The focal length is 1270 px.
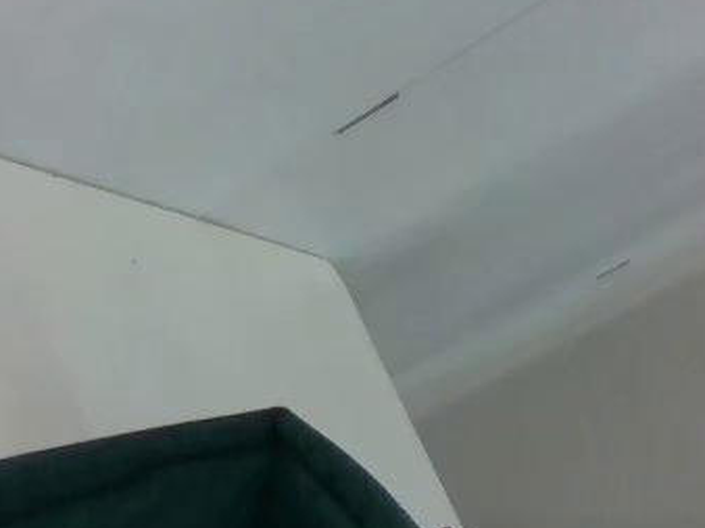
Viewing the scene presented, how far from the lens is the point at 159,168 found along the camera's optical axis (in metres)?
0.683

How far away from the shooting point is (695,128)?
0.985 m

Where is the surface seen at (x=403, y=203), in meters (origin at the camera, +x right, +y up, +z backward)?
(0.036, 0.042, -0.894)

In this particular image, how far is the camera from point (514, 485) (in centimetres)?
152.9

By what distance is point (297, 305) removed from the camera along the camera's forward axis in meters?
0.859

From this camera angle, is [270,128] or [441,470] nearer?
[270,128]

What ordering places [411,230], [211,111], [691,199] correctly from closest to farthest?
[211,111] < [411,230] < [691,199]

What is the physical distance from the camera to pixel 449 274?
110.6 cm

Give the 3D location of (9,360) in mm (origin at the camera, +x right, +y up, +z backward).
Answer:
(-144, -40, -526)

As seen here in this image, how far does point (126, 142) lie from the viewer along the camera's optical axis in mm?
640

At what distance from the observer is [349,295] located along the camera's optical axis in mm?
1051

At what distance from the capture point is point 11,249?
0.571 meters

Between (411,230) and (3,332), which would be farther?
(411,230)

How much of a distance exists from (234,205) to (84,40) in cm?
25.4

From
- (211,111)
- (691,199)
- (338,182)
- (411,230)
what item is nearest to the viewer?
(211,111)

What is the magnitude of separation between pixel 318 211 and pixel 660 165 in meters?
0.337

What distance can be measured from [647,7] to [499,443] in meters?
0.876

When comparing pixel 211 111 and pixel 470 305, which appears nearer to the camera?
pixel 211 111

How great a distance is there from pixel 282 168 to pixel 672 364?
84.4cm

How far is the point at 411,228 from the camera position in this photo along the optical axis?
0.951 meters

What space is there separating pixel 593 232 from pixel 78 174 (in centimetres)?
61.4

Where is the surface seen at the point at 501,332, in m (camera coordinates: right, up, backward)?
(0.161, -0.075, -1.380)
